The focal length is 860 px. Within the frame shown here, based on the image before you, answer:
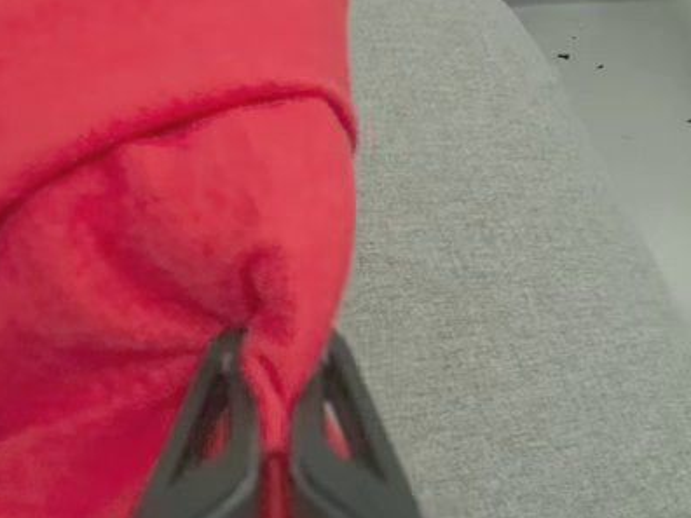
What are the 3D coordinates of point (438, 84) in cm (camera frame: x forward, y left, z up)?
(29.1, -3.0, 5.8)

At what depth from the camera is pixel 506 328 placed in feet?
0.800

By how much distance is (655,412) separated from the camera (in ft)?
0.796

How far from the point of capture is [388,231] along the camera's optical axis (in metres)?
0.249

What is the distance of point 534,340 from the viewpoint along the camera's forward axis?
0.245 m

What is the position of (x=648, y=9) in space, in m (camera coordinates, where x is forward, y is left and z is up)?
(0.945, -0.314, 0.262)

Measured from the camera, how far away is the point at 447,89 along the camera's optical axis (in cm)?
29.1

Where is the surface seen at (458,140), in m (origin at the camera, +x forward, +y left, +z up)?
(0.279, -0.035, 0.038)

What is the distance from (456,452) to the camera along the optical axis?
21.8 centimetres

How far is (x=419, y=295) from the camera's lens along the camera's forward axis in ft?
0.790

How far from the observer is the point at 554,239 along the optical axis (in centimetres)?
26.7

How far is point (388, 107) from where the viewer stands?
0.275 metres
